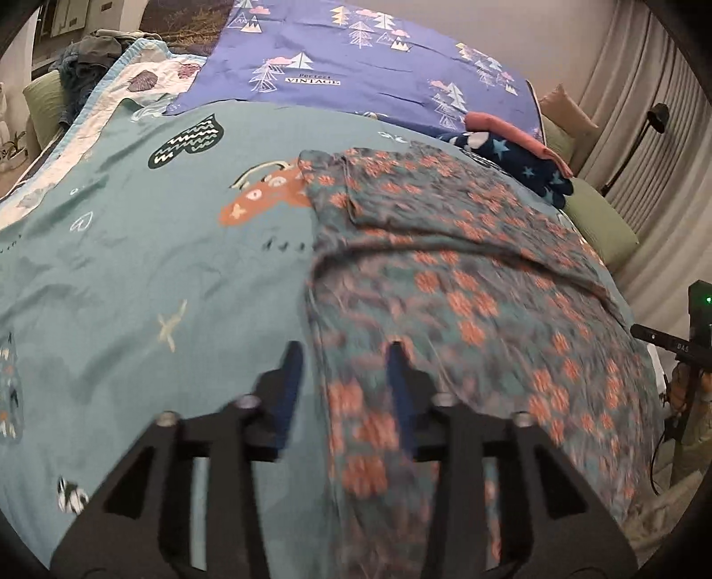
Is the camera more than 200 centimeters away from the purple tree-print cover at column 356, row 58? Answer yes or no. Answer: no
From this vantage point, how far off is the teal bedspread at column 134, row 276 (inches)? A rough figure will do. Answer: 8
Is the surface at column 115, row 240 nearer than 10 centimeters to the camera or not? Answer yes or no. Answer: no
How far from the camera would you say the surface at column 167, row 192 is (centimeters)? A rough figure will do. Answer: 31
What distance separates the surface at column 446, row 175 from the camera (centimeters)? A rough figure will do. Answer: 32
